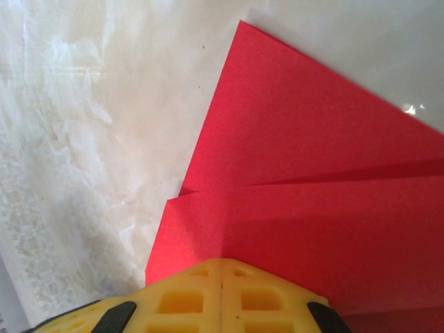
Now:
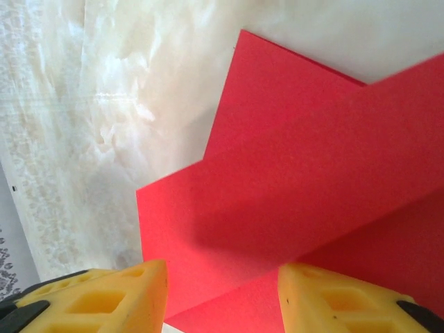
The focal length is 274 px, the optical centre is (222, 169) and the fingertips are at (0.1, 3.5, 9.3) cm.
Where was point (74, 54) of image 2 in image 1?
[15, 29]
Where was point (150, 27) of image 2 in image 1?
[100, 7]
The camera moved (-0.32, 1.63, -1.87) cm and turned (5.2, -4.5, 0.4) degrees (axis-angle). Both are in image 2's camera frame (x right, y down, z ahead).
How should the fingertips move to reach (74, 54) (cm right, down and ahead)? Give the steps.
In image 1: (15, 29)
Lens distortion: small
Corrected for the turn = (15, 29) rotated by (-5.2, 4.5, -0.4) degrees = (53, 67)
Shift in x = 53 − 74 = -21 px
Pixels from centre = 53 − 222 = -169 px
Depth = (focal length × move right − pixels from centre × move ahead) ÷ shift = (274 × (-0.32) − (-169) × (-1.87)) ÷ (-21) = (-87.68 − 316.03) ÷ (-21) = -403.71 ÷ (-21) = 19.2 cm
Right of the camera ≈ -10.5 cm
Down from the camera ≈ -8.2 cm
From the fingertips = (right, down, depth) − fingertips = (-10.5, -8.2, 19.2) − (0.1, 3.5, 9.3) = (-10.6, -11.7, 9.9) cm
Between the fingers? no
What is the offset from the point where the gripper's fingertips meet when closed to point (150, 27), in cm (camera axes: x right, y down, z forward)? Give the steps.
In image 1: (100, 7)
Lens distortion: small
Corrected for the turn = (100, 7) rotated by (-5.2, 4.5, -0.4) degrees = (129, 44)
Shift in x = 129 − 150 = -21 px
Pixels from centre = 129 − 222 = -93 px
Depth = (focal length × move right − pixels from centre × move ahead) ÷ shift = (274 × (-0.32) − (-93) × (-1.87)) ÷ (-21) = (-87.68 − 173.91) ÷ (-21) = -261.59 ÷ (-21) = 12.5 cm
Right of the camera = (x − centre x) × depth ÷ focal length = (150 − 222) × 12.5 ÷ 274 = -3.3 cm
Down from the camera = (y − centre y) × depth ÷ focal length = (27 − 169) × 12.5 ÷ 274 = -6.5 cm
From the fingertips = (right, down, depth) − fingertips = (-3.3, -6.5, 12.5) − (0.1, 3.5, 9.3) = (-3.4, -10.0, 3.2) cm
Between the fingers? no
